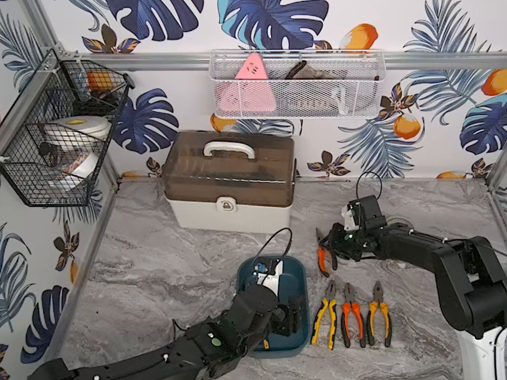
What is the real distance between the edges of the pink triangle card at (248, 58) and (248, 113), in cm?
12.1
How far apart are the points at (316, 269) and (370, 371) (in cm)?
28.0
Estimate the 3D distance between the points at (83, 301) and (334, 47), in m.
0.87
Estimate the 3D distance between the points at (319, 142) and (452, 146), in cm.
38.9
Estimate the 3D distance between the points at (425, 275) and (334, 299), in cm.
25.4
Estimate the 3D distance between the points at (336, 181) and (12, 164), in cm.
84.6
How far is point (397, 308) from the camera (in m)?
0.96
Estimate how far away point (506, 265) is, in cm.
104.1
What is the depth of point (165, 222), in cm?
113.4
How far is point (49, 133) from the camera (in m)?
0.81
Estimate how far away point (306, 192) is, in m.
1.22
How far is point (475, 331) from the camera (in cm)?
59.6
